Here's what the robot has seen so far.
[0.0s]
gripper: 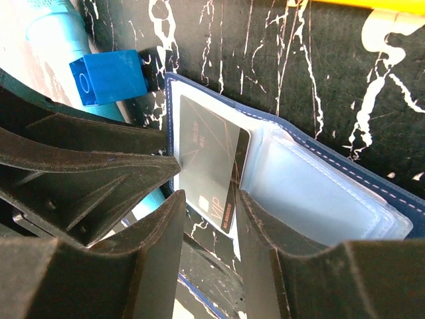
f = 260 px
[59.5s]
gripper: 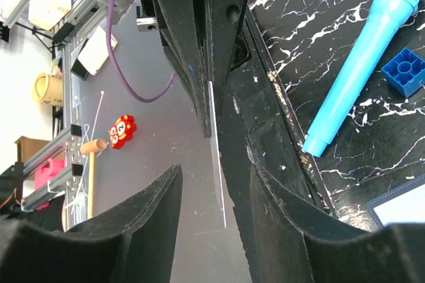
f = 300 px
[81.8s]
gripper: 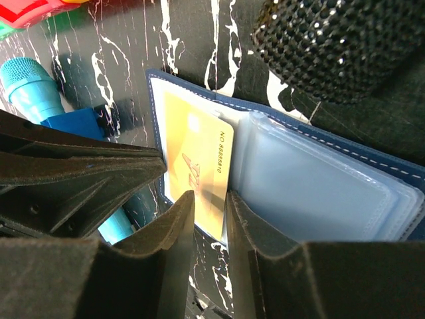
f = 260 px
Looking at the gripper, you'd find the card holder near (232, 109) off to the right in this shot.
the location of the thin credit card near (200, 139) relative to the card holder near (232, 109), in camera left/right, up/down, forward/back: 16 mm left, 12 mm down and 20 mm forward
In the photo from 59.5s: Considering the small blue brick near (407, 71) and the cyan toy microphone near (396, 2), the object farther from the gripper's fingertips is the cyan toy microphone.
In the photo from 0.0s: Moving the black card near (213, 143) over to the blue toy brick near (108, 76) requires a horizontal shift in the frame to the left.
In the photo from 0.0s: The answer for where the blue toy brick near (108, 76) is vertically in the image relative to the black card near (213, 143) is up.
